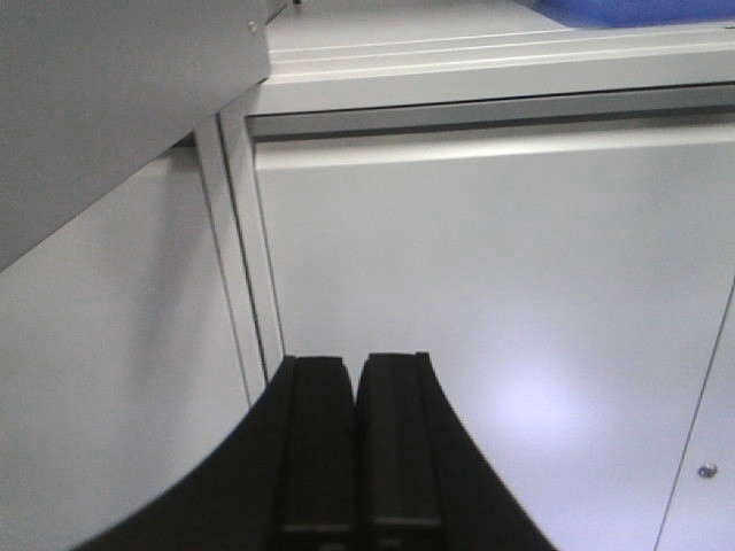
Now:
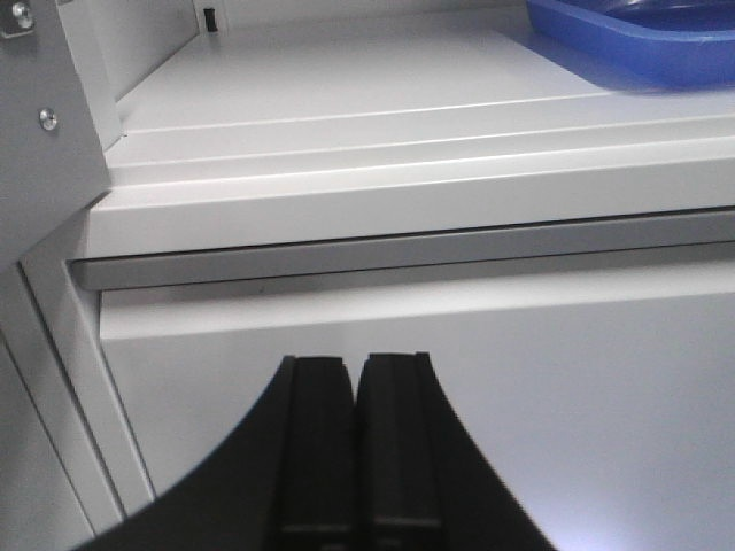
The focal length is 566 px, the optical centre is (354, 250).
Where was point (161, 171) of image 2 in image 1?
[297, 67]
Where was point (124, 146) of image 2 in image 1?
[269, 57]
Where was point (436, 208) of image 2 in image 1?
[459, 86]
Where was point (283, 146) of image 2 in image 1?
[367, 55]
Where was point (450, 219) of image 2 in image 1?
[467, 93]
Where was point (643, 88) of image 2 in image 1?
[595, 26]
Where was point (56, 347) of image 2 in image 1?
[229, 175]
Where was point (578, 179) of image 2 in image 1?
[542, 68]
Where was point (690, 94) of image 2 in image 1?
[624, 28]
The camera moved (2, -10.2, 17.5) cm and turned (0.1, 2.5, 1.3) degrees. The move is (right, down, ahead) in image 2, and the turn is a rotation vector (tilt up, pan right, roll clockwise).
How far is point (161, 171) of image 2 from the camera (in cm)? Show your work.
Same point in image 1: (297, 67)
Lens distortion: small
Corrected for the turn = (297, 67) rotated by (-0.1, -2.5, -1.3) degrees = (268, 69)
Shift in x = 268 - 161 = 107 px
Pixels from centre = 268 - 354 = -86 px
Depth = (focal length × move right - pixels from centre × move ahead) / shift = (566 × 2 - (-86) × 17.5) / 107 = (1132 - (-1505)) / 107 = 2637 / 107 = 24.6 cm
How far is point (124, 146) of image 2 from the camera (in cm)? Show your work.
Same point in image 1: (269, 57)
Lens distortion: small
Corrected for the turn = (269, 57) rotated by (-0.1, -2.5, -1.3) degrees = (239, 59)
Shift in x = 239 - 124 = 115 px
Pixels from centre = 239 - 354 = -115 px
Depth = (focal length × move right - pixels from centre × move ahead) / shift = (566 × 2 - (-115) × 17.5) / 115 = (1132 - (-2012.5)) / 115 = 3144.5 / 115 = 27.3 cm
